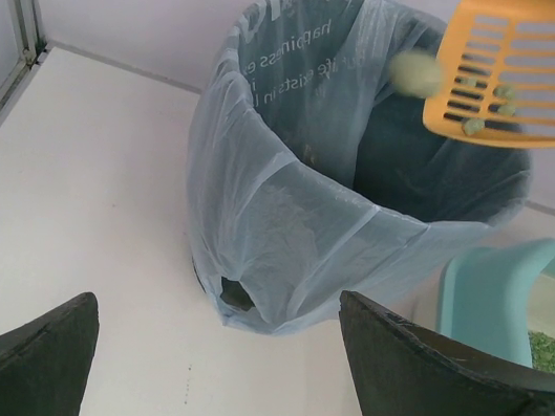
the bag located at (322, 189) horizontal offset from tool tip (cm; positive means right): +6
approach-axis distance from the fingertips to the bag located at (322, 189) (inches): 4
